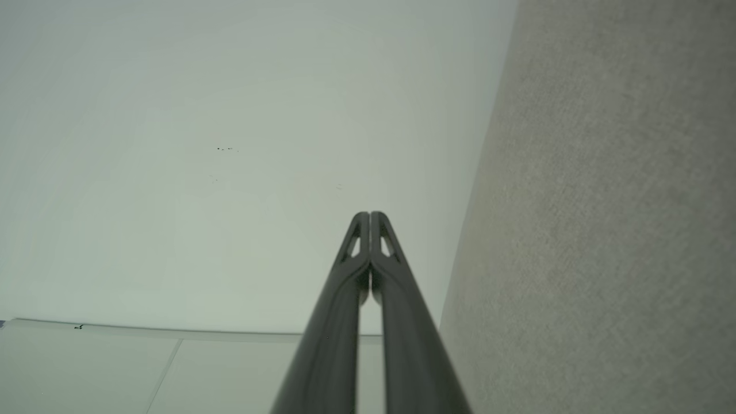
Estimate depth: pixel 149,340.
(A) 17.2 inches (B) 30.8 inches
B
Roughly how far is pixel 670,179 from pixel 574,235 in the actual scene?
(A) 2.7 inches (B) 5.8 inches
A
camera to pixel 140,186 distance pls
(A) 23.5 inches (B) 35.6 inches (C) 53.9 inches (D) 81.6 inches
A
how far away is pixel 140,186 from pixel 374,135
(A) 63.0 inches (B) 35.9 inches (C) 20.4 inches
C
Would you say pixel 670,179 or pixel 374,135 is farther from the camera?
(A) pixel 670,179 (B) pixel 374,135
B
What depth would a depth sensor at the camera report for pixel 574,235?
(A) 2.8 inches (B) 7.1 inches (C) 4.4 inches (D) 1.7 inches
B
